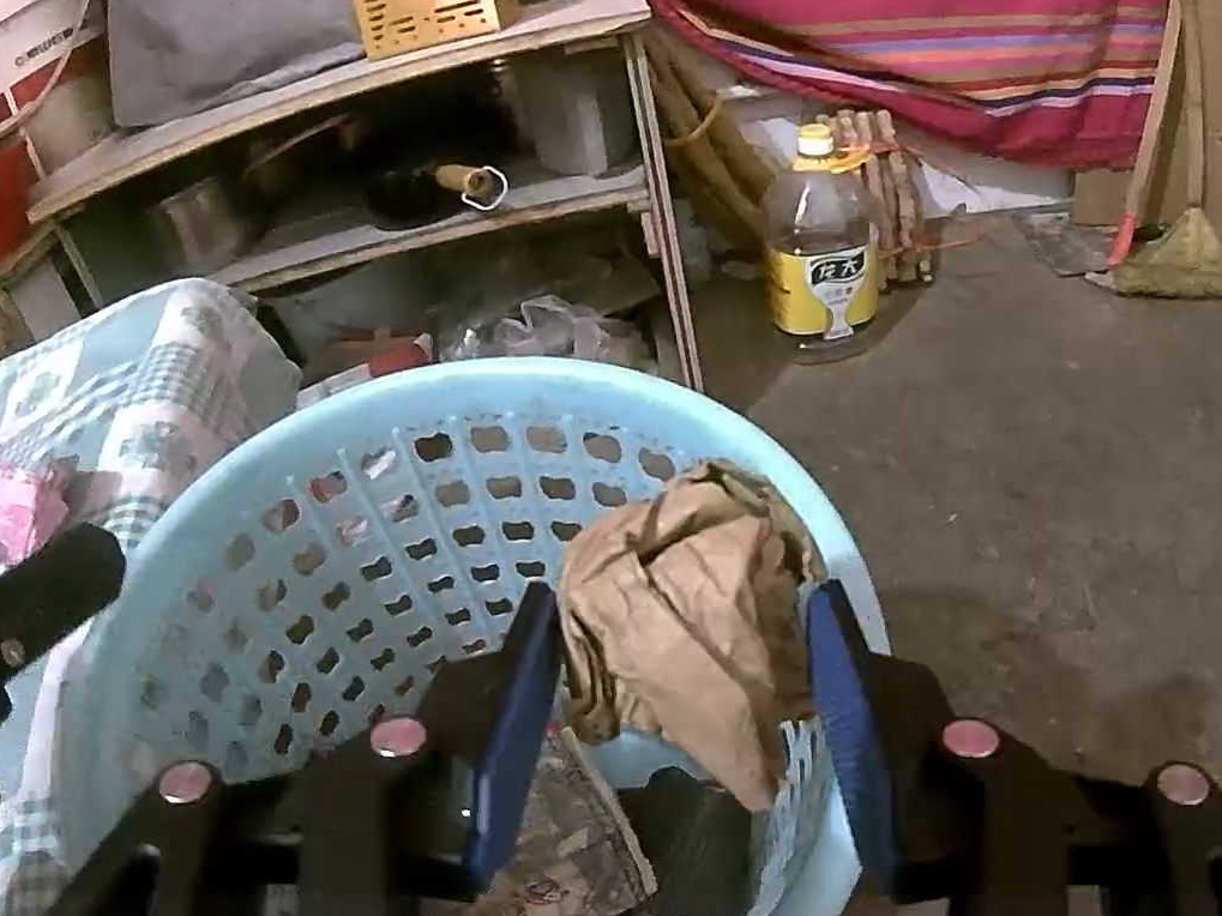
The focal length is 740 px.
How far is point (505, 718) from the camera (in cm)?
8.3
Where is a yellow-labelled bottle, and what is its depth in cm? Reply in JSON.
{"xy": [820, 211], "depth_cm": 96.8}
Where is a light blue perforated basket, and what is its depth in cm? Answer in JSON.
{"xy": [367, 541], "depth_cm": 28.8}
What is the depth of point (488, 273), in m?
1.042
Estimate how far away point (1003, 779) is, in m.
0.067
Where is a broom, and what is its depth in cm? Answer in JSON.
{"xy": [1187, 265], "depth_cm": 106.8}
